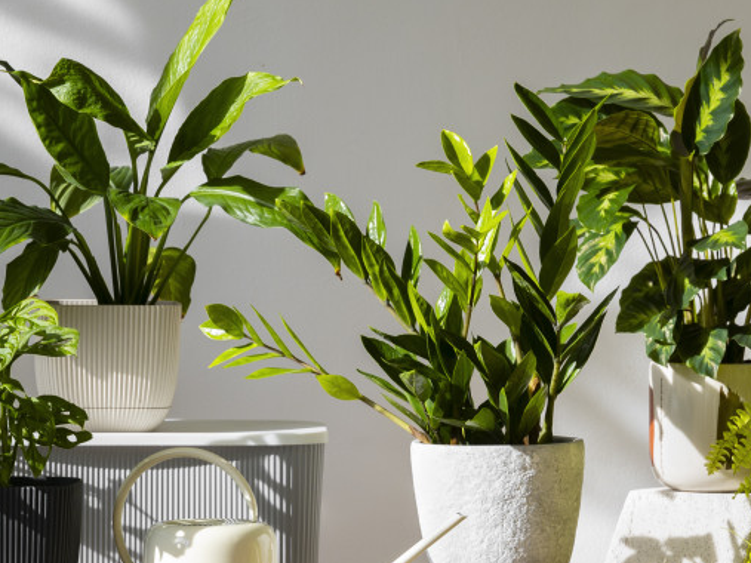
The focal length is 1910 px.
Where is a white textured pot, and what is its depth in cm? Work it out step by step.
Location: (501, 516)
Edges: (409, 461), (568, 556)
Size in pixels = √((568 - 409)² + (556 - 461)²) = 185 px
Real size ≈ 18.5 cm
Depth = focal length × real size / size in pixels = 1910 × 18.5 / 185 = 191.0 cm
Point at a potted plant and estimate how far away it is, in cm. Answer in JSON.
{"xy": [461, 363], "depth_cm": 191.6}
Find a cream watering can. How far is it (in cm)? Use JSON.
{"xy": [219, 562], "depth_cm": 187.4}
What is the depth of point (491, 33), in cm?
250.7
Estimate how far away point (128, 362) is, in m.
2.042
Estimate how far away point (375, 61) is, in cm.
250.7
